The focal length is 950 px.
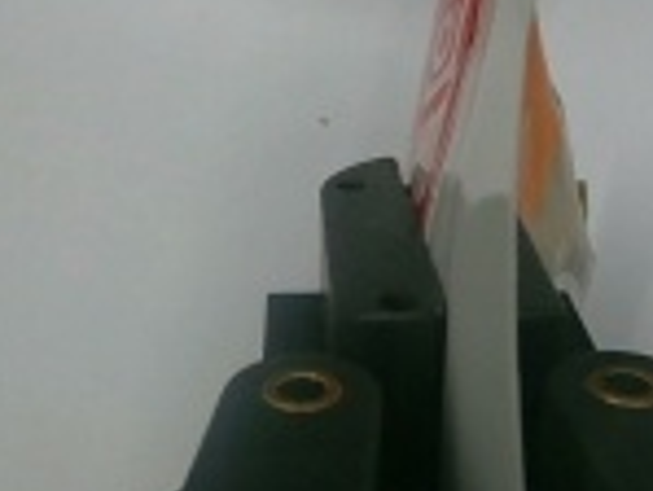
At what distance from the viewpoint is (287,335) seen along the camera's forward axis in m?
0.096

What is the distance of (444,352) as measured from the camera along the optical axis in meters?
0.088

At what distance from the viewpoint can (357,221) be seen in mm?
106

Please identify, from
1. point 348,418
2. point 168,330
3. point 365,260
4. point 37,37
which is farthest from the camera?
point 37,37

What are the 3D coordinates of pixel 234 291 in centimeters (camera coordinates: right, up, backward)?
(-2.9, -1.5, -30.7)

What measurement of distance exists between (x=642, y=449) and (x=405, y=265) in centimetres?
3.3

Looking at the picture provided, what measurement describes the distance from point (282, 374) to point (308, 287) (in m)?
0.219

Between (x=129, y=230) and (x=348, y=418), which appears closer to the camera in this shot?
(x=348, y=418)

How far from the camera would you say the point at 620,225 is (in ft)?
0.909

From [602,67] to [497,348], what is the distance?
235 mm

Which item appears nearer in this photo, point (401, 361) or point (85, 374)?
point (401, 361)

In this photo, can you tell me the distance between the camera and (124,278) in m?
0.320

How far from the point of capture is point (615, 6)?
29.7cm

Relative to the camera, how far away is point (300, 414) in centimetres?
7.5

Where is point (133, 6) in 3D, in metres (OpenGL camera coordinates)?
(-0.070, 0.087, -0.350)

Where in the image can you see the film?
[479, 181]

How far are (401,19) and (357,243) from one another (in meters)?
0.231

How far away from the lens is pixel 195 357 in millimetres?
304
